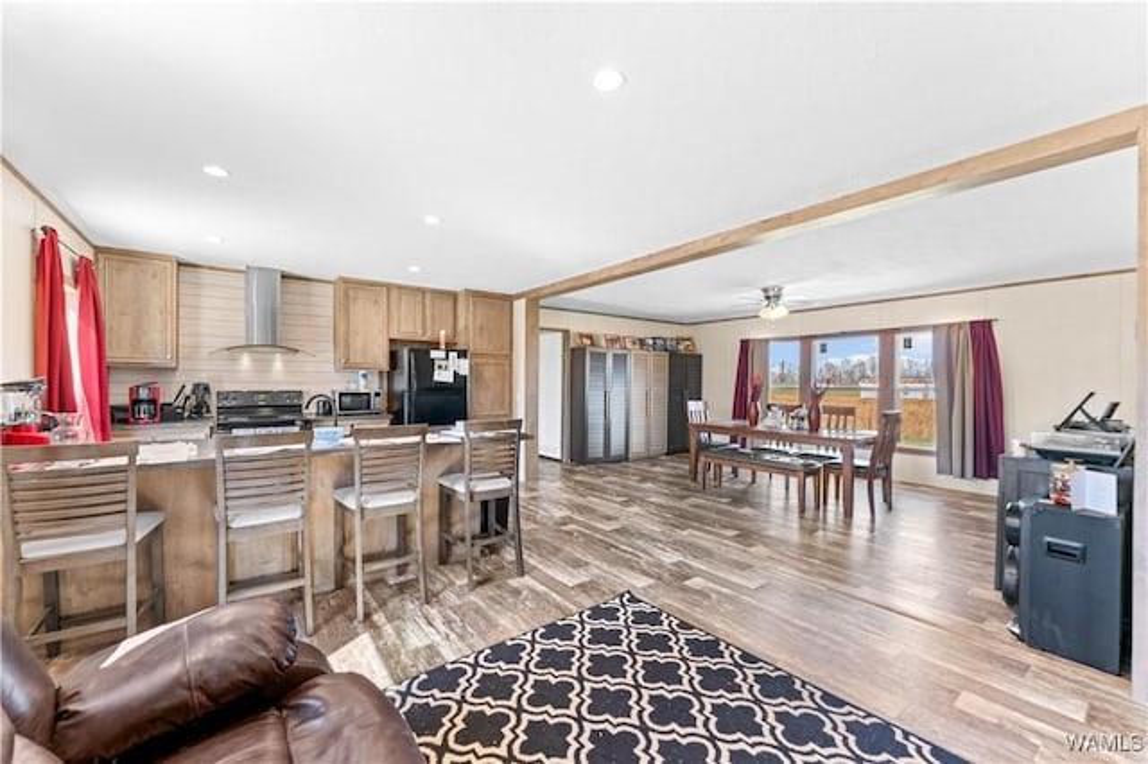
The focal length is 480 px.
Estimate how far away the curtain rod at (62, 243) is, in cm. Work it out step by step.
Endpoints: (32, 232), (88, 252)
Real span ≈ 35.2 cm
Span in pixels = √((88 − 32)² + (252 − 232)²) = 59 px
Distance = focal length × real span / span in pixels = 480 × 35.2 / 59 = 286.4 cm
